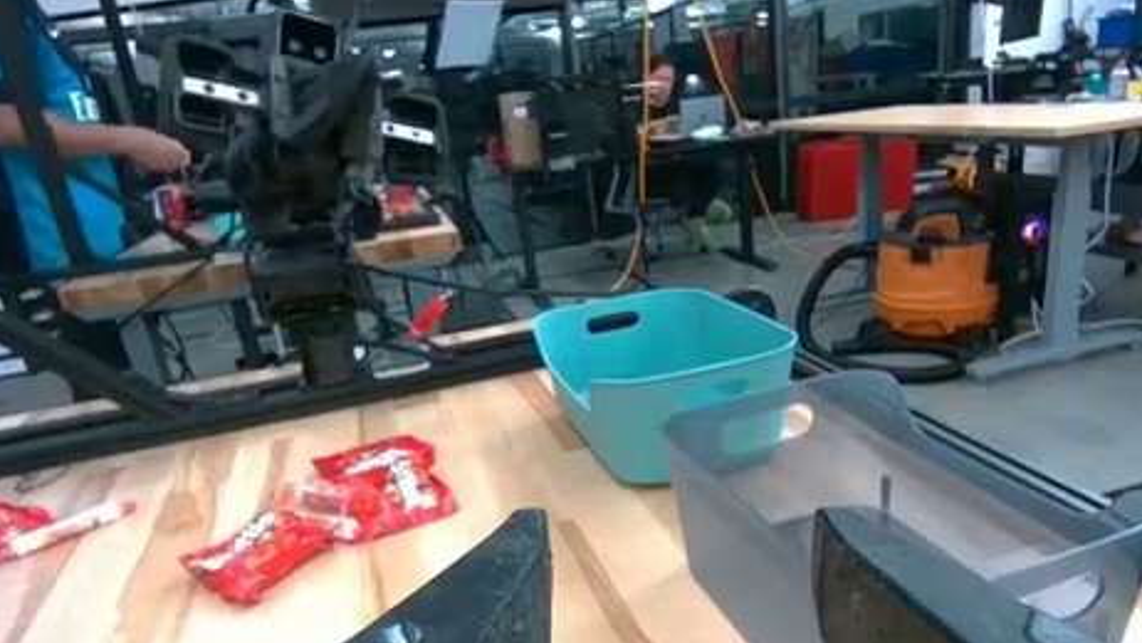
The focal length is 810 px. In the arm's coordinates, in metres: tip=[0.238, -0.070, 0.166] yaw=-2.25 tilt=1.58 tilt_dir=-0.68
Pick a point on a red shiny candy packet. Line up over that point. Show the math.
Red shiny candy packet: at (280, 540)
Spot straight below the gripper: below the picture
Error right in the picture ≈ -0.230 m
Error up in the picture ≈ 0.323 m
Picture right, in the arm's axes = (cos(yaw), sin(yaw)) = (cos(-2.25), sin(-2.25)) = (-0.628, -0.778)
Picture up, in the arm's axes = (-sin(yaw), cos(yaw)) = (0.778, -0.628)
Move = error right × picture right + error up × picture up = -0.230 × (-0.628, -0.778) + 0.323 × (0.778, -0.628) = (0.396, -0.024) m
Goal = tip + move = (0.238, -0.070) + (0.396, -0.024) = (0.634, -0.094) m
Distance to move = √(0.396² + (-0.024)²) = 0.397 m
Lined up before the move (within 0.02 m)? 0.397 ≥ 0.02, so no
